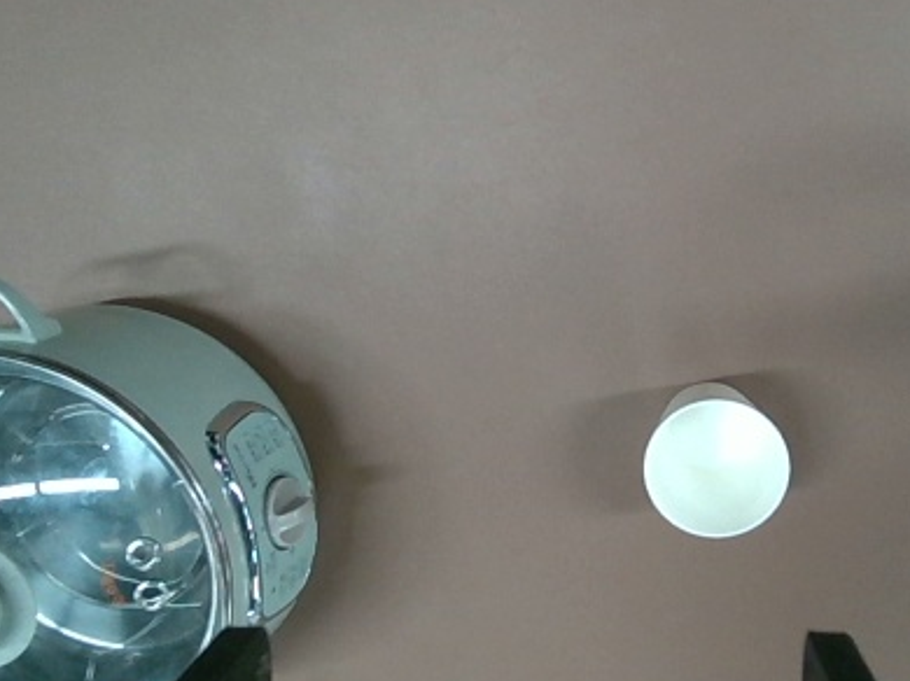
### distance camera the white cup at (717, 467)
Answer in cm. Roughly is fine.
About 48 centimetres.

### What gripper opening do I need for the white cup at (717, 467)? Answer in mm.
About 79 millimetres, judging by the image.

